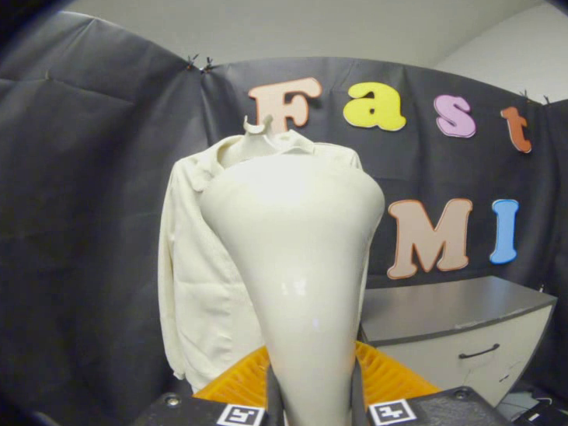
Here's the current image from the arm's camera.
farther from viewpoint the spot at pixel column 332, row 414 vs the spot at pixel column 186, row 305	The spot at pixel column 186, row 305
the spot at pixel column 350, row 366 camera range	8.8cm
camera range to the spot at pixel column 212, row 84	85.3cm
